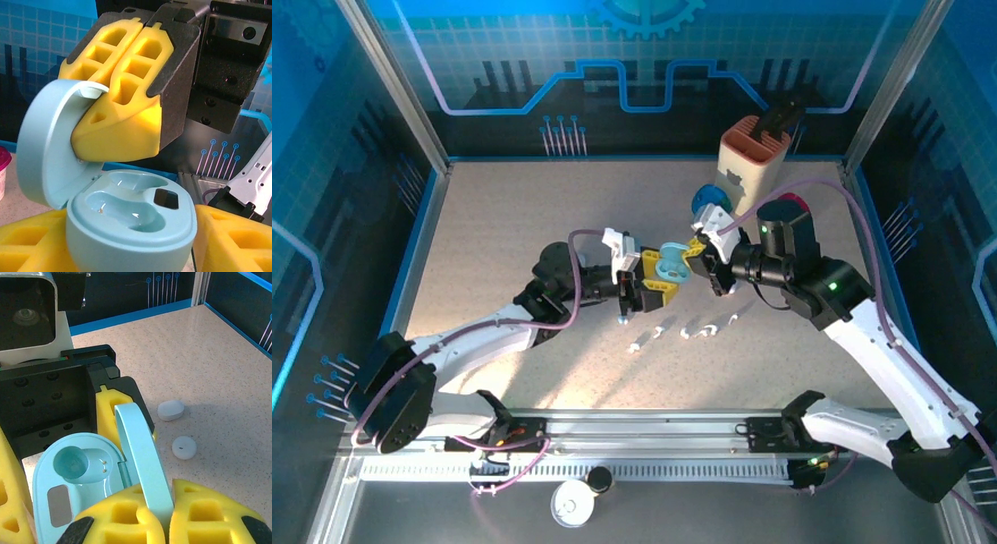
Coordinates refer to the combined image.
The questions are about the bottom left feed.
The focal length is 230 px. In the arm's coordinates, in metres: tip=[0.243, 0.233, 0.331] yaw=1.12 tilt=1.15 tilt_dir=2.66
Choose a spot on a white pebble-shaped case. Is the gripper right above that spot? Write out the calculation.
White pebble-shaped case: pixel (170, 409)
Spot straight below the gripper: (166, 491)
Gap right in the picture ≈ 0.032 m
Gap up in the picture ≈ 0.280 m
Picture right, in the arm's axes = (cos(yaw), sin(yaw)) = (cos(1.12), sin(1.12)) = (0.436, 0.900)
Picture up, in the arm's axes = (-sin(yaw), cos(yaw)) = (-0.900, 0.436)
Move = gap right × picture right + gap up × picture up = 0.032 × (0.436, 0.900) + 0.280 × (-0.900, 0.436) = (-0.238, 0.151) m
New position = tip + move = (0.243, 0.233) + (-0.238, 0.151) = (0.005, 0.384) m
Length of the move = √((-0.238)² + 0.151²) = 0.282 m
Lined up (within 0.02 m)? 0.282 ≥ 0.02, so no
